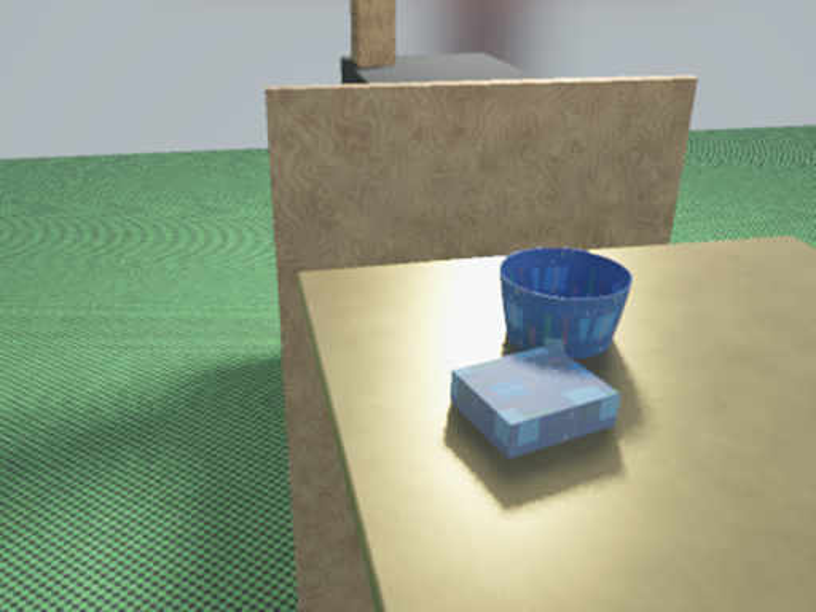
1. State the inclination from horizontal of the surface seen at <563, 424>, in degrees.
90°
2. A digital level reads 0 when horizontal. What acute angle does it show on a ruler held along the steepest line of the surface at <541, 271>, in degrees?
81°
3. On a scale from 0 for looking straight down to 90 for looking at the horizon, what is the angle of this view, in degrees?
64°
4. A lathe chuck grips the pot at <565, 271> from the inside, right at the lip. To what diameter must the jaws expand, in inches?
5 in
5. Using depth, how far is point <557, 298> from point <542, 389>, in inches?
4 in
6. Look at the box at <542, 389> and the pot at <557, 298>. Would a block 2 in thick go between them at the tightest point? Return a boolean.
false
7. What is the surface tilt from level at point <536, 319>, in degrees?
81°
